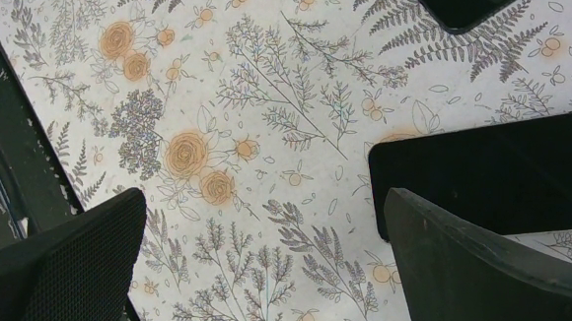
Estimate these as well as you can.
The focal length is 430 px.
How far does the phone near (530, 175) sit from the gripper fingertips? 19.5 centimeters.
